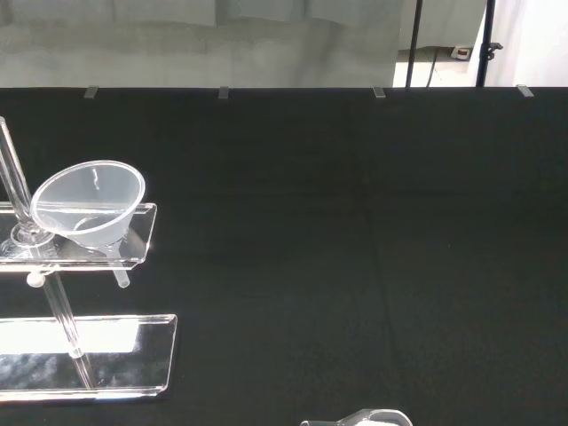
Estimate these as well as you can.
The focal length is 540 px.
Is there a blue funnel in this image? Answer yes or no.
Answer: No
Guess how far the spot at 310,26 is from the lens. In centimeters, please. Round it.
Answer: 105 cm from the camera.
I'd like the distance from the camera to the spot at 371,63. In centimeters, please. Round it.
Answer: The depth is 110 cm.
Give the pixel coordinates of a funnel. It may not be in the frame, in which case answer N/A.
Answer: 89,203
